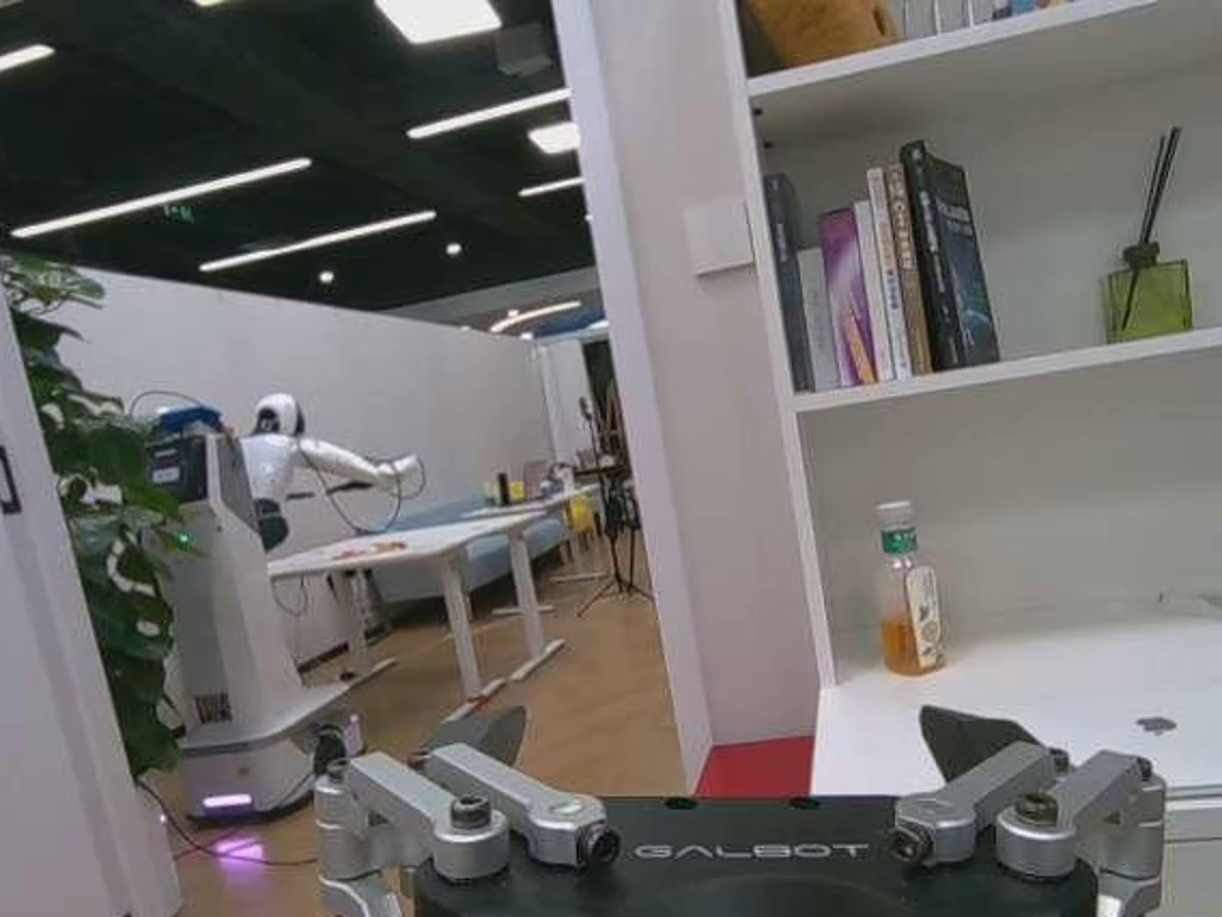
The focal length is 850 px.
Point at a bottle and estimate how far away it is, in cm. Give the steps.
Position in the image: (908, 601)
Endpoints: (900, 501), (915, 675)
Apparent size = √((915 - 900)² + (675 - 501)²) = 175 px
Physical size ≈ 20.6 cm
Depth = focal length · physical size / apparent size = 850 · 20.6 / 175 = 100.1 cm
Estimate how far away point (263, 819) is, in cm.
286.1
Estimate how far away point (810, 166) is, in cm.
113.9
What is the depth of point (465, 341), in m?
6.828
